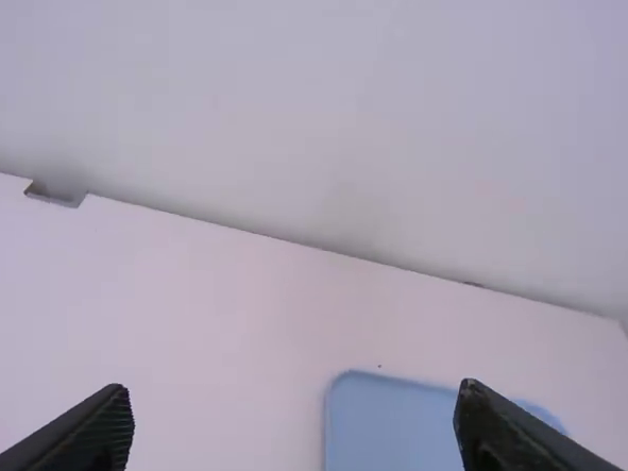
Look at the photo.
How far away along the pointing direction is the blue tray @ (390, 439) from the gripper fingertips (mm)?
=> 206 mm.
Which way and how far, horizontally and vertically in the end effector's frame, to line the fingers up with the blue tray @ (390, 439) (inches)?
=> It's 4 in to the right and 10 in down in the gripper's frame.
